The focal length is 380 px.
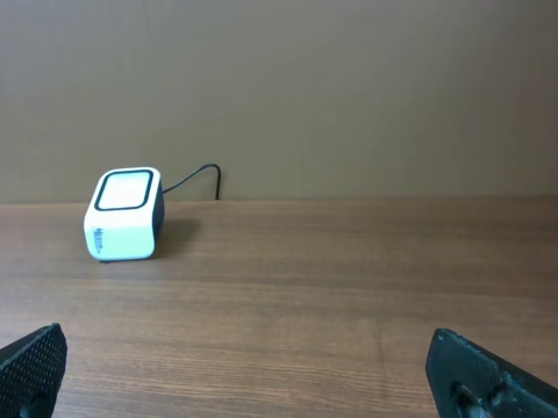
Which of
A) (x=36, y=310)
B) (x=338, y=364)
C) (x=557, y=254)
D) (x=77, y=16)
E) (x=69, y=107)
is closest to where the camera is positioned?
(x=338, y=364)

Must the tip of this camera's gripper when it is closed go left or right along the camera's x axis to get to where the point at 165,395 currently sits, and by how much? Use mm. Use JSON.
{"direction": "left", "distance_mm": 83}

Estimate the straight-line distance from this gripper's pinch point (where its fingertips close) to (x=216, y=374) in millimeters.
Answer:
246

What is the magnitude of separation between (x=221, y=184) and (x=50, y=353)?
552 millimetres

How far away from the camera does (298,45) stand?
1.732 feet

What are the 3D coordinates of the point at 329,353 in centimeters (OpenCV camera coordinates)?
(4.3, 12.6, 33.3)

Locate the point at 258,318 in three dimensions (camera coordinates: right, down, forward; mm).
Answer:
(-21, 109, 374)

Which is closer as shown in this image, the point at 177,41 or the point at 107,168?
the point at 177,41

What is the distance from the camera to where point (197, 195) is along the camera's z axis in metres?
0.640

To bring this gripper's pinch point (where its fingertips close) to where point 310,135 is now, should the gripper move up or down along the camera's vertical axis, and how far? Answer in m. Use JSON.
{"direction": "up", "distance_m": 0.148}

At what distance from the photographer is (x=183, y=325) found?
0.366 m

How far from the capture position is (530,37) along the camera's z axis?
20.35 inches

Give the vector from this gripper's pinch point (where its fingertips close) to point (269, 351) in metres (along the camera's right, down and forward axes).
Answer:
(-0.001, 0.092, 0.242)

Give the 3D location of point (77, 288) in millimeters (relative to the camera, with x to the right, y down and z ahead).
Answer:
(-237, 94, 423)

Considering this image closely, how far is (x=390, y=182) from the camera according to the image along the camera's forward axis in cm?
61.6

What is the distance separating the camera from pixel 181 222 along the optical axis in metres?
0.571

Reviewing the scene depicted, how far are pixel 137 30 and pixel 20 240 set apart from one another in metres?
0.358

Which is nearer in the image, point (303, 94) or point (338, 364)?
point (338, 364)

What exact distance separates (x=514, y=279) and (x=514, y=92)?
0.911ft

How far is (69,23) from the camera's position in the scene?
1.713 ft

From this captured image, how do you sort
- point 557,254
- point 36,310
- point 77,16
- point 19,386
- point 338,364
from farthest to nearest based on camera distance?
point 77,16
point 557,254
point 36,310
point 338,364
point 19,386

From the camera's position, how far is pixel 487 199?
0.609 meters

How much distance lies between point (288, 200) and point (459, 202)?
261 mm

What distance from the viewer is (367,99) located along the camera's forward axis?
21.99 inches

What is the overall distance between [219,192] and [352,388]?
0.407m

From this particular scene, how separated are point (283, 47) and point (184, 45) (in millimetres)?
142

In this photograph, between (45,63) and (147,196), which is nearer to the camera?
(147,196)
